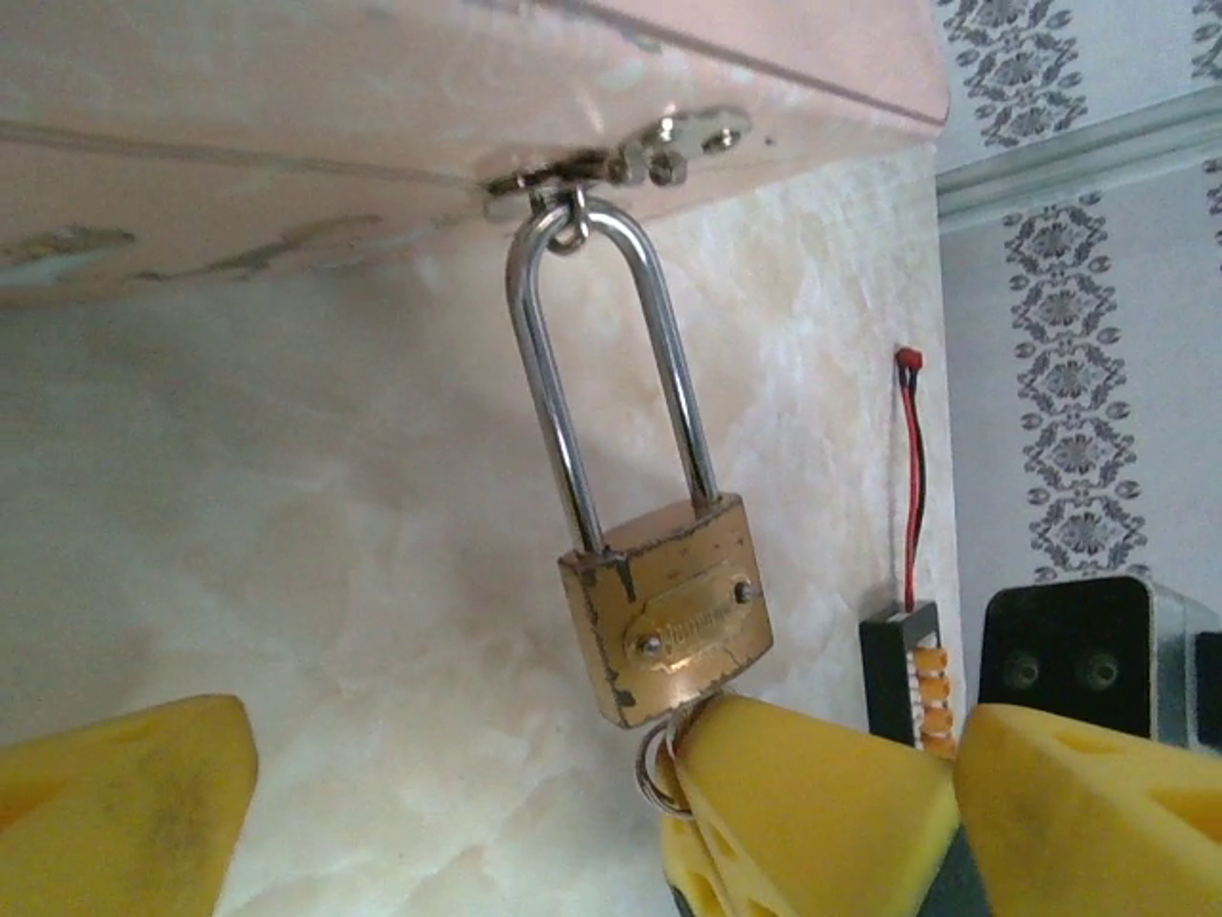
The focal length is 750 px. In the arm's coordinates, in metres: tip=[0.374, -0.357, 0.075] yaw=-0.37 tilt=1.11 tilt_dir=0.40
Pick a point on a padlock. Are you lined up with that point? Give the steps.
Padlock: at (669, 612)
Spot straight below the gripper: (322, 708)
Gap right in the picture ~ 0.023 m
Gap up in the picture ~ 0.016 m
Picture right, in the arm's axes = (cos(yaw), sin(yaw)) = (cos(-0.37), sin(-0.37)) = (0.932, -0.362)
Picture up, in the arm's axes = (-sin(yaw), cos(yaw)) = (0.362, 0.932)
Move = gap right * picture right + gap up * picture up = 0.023 * (0.932, -0.362) + 0.016 * (0.362, 0.932) = (0.027, 0.007) m
Target = tip + move = (0.374, -0.357) + (0.027, 0.007) = (0.401, -0.350) m
Distance to move = sqrt(0.027**2 + 0.007**2) = 0.028 m
Lined up (within 0.02 m)? 0.028 >= 0.02, so no
